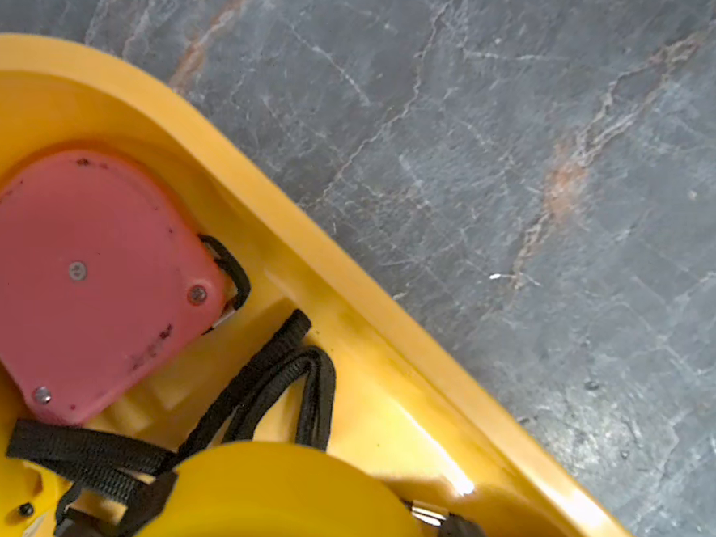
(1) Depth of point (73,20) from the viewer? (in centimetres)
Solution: Approx. 13.9 centimetres.
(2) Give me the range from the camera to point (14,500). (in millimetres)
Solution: Approx. 121 millimetres.
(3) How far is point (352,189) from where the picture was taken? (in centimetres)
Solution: Approx. 15.5 centimetres.
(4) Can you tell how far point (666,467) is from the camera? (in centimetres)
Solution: Approx. 17.5 centimetres.
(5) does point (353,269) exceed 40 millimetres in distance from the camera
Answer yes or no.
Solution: Yes.
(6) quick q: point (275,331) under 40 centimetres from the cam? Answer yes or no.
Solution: Yes.
